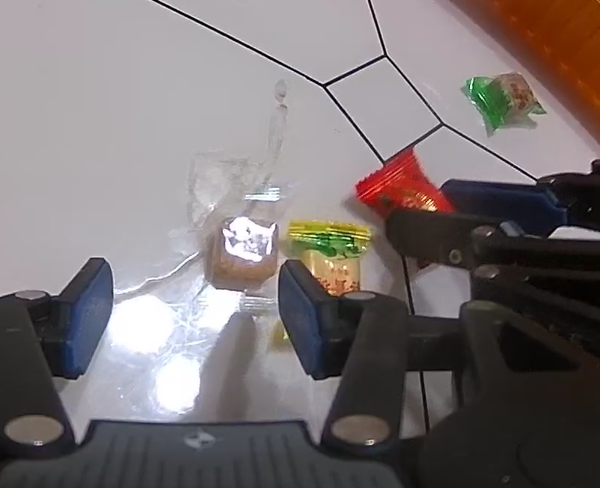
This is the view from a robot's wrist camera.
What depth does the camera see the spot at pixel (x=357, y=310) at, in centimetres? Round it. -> 11 centimetres.
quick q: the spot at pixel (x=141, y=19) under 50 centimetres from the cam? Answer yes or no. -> Yes.
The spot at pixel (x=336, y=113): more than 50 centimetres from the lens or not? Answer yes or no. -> No.
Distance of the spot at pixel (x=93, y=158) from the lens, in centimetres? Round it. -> 20 centimetres.
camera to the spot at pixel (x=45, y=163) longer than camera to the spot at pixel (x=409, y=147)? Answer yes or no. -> No.
